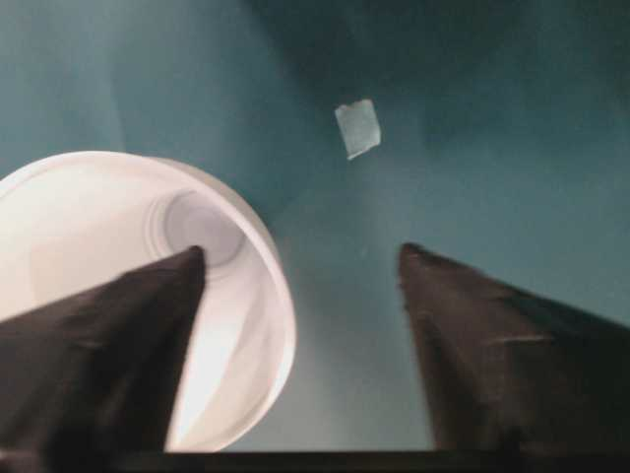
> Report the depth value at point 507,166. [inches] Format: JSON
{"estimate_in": 7.9}
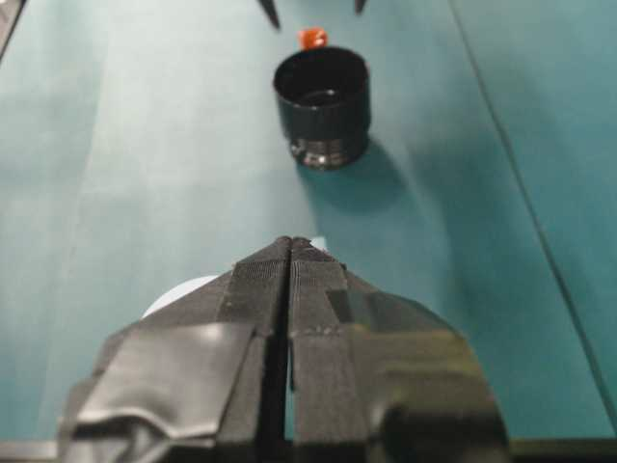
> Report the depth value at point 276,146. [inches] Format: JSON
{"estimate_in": 19.4}
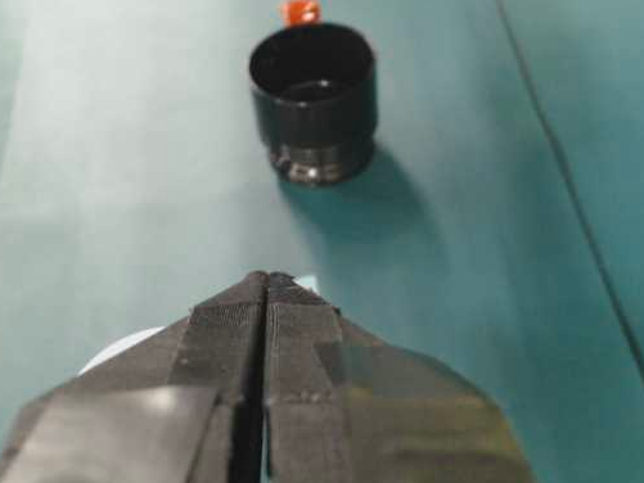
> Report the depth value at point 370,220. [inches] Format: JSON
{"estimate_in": 17.9}
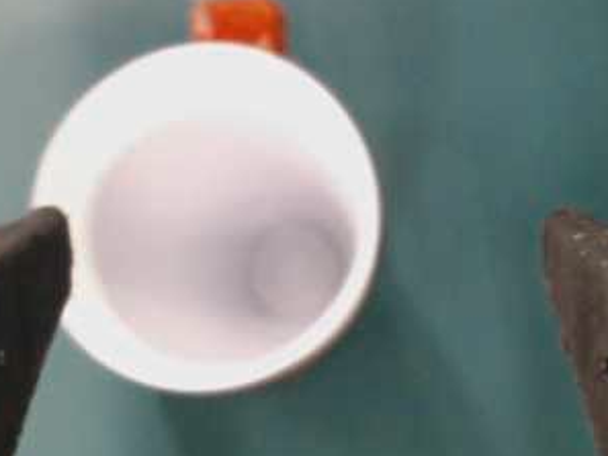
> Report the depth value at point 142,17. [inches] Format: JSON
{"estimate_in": 15.2}
